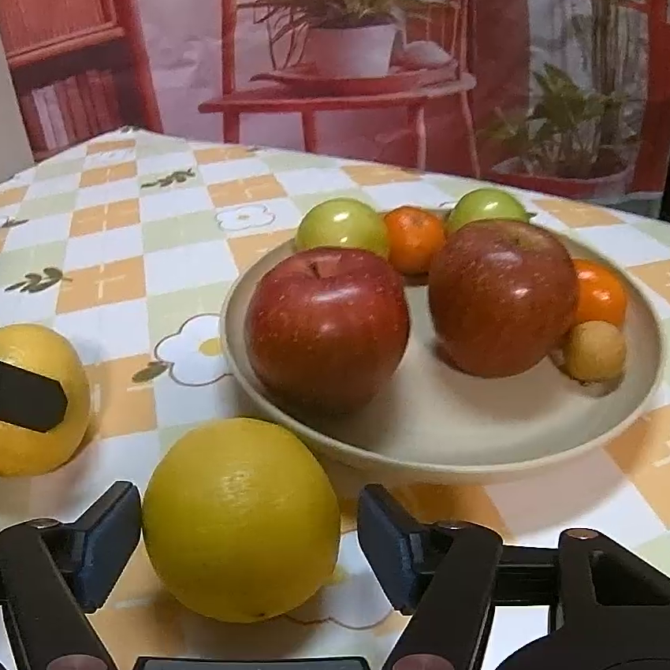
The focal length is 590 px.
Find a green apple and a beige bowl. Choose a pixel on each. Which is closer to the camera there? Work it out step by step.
Green apple: at (341, 222), depth ≈ 27.4 cm
Beige bowl: at (442, 426), depth ≈ 21.8 cm
Comparison: 21.8 < 27.4
Closer: beige bowl
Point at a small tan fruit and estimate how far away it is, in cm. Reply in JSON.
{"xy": [595, 347], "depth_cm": 21.1}
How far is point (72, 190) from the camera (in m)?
0.51
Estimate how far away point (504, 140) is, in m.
0.94
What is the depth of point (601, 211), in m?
0.36
